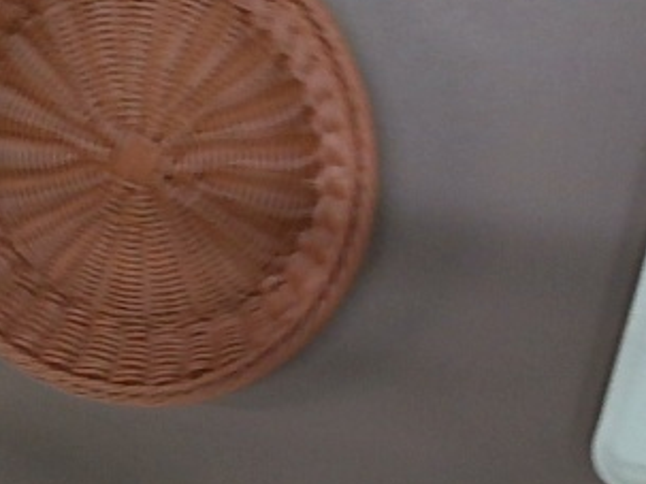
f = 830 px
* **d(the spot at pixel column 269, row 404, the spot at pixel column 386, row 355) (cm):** 8.8
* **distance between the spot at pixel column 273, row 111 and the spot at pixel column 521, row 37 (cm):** 15.2
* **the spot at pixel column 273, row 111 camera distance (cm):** 50.2
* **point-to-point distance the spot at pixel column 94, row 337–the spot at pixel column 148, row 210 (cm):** 9.0
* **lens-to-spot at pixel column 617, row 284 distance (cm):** 52.0
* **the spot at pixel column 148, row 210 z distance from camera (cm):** 52.8
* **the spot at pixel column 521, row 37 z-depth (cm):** 49.4
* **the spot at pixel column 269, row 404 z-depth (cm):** 56.0
